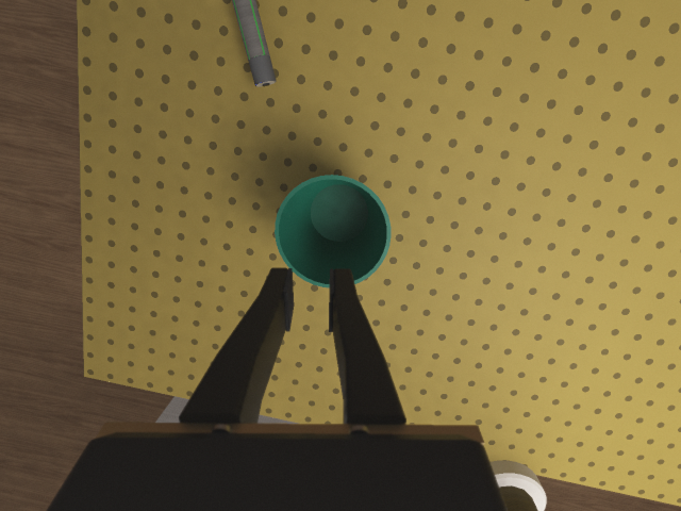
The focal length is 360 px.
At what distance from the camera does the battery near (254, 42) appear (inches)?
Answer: 11.3 inches
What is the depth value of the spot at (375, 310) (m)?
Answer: 0.372 metres
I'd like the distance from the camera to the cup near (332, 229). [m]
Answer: 0.345 metres
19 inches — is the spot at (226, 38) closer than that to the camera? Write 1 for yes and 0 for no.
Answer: 1
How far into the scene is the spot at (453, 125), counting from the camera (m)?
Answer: 0.313 metres
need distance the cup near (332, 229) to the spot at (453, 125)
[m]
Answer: 0.141 metres
